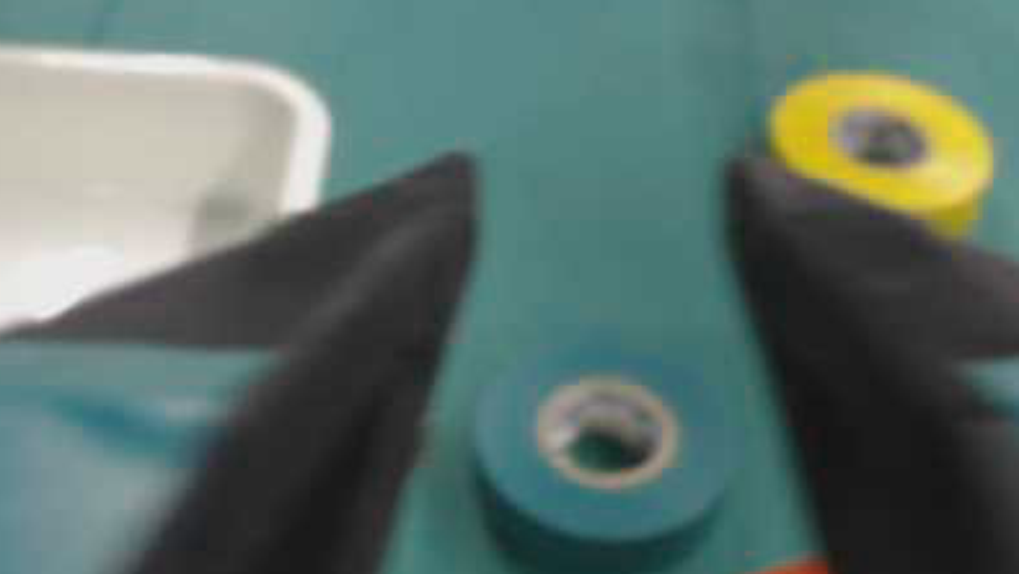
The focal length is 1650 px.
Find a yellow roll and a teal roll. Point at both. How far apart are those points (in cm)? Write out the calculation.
Yellow roll: at (870, 135), depth ≈ 55.6 cm
Teal roll: at (606, 448), depth ≈ 45.5 cm
Gap across the image ≈ 12.6 cm
Depth gap = 55.6 - 45.5 = 10.1 cm
Total distance = sqrt(gap across the image^2 + depth gap^2) = sqrt(12.6^2 + 10.1^2) = 16.1 cm
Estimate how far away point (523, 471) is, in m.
0.423
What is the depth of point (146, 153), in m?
0.513
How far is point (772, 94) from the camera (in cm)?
60.0
